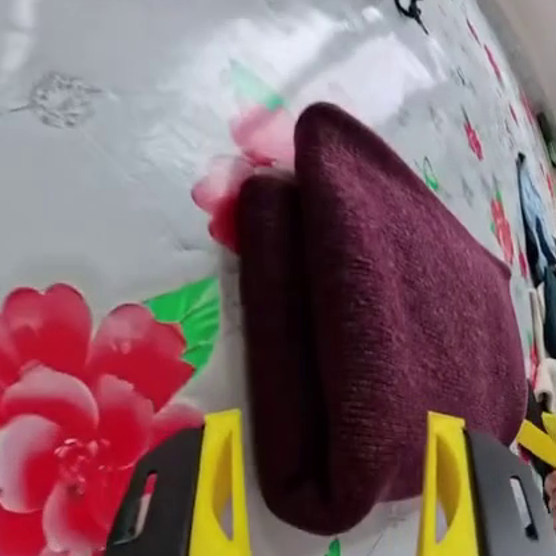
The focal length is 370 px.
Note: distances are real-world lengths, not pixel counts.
Between pixel (260, 397) and pixel (217, 363), the distance is 3.5 centimetres.
Of pixel (297, 540) and pixel (282, 101), the one farther from the camera is pixel (282, 101).
Pixel (217, 363) appears at a camera distance of 23.8 centimetres.
Looking at pixel (68, 422) and pixel (260, 397), what sits nearer the lens is pixel (68, 422).
From the lens, pixel (279, 208) is about 26.9 centimetres away.
From the lens, pixel (246, 216) is about 26.9 centimetres away.
The direct distance between pixel (246, 216) and pixel (282, 101) works out to 14.0 centimetres.
